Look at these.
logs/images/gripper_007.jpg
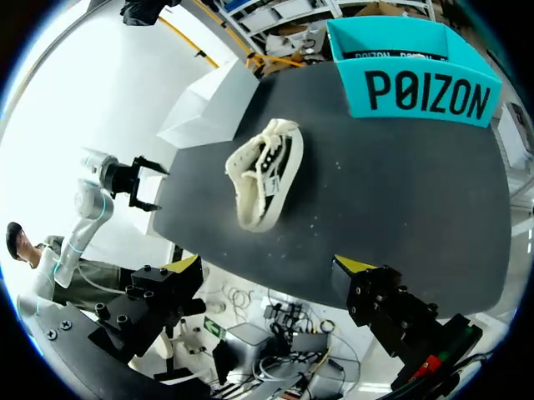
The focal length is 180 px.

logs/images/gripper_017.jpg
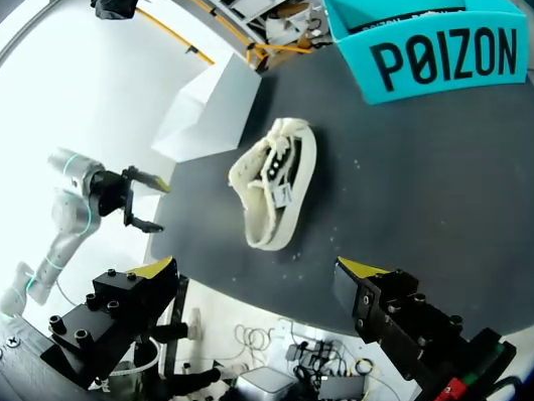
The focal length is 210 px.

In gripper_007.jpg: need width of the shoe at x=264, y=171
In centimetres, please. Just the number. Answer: 14
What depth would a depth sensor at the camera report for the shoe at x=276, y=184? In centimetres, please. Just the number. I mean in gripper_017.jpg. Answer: 34
